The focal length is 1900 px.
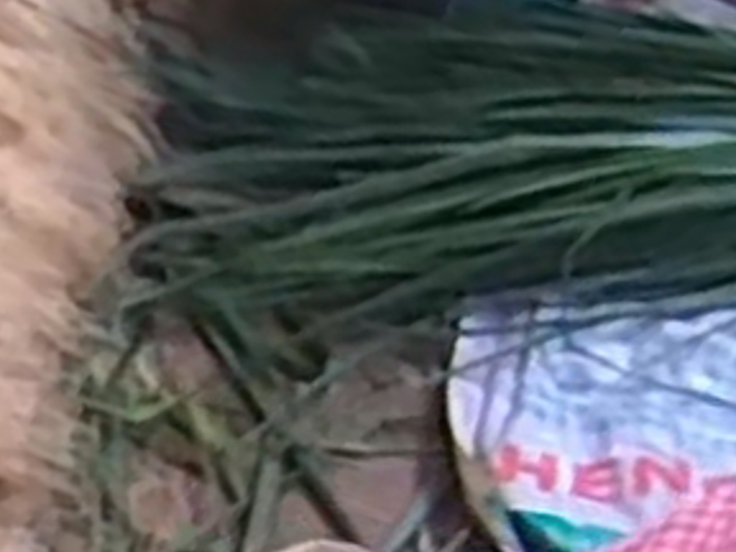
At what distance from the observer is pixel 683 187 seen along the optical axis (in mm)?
1386

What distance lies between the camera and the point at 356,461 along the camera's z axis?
128.9cm

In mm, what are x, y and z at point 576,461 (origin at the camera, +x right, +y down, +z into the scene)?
(136, 121, 1238)

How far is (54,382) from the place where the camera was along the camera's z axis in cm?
122.7

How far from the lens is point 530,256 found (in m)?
1.37

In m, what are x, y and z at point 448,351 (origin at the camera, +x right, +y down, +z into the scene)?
(0.057, 0.053, 1.336)

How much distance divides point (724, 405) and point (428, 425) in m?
0.21

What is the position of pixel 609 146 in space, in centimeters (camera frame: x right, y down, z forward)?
(18.1, -9.6, 142.1)

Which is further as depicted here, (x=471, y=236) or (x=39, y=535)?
(x=471, y=236)

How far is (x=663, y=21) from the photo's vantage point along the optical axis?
1597 mm

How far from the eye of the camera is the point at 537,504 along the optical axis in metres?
1.20

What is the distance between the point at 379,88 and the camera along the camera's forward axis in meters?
1.52

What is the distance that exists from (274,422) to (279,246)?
0.545 ft

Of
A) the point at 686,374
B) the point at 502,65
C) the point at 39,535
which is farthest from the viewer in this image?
the point at 502,65

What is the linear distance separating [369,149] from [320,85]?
3.34 inches

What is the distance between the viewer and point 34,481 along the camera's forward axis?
120.2cm

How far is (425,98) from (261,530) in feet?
1.37

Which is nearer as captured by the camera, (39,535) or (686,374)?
(39,535)

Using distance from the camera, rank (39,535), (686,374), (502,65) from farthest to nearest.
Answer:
(502,65) > (686,374) > (39,535)

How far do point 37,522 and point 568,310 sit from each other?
0.40 metres

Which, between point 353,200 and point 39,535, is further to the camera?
point 353,200

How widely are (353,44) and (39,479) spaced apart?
1.662ft

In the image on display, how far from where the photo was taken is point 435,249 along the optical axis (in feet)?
4.58
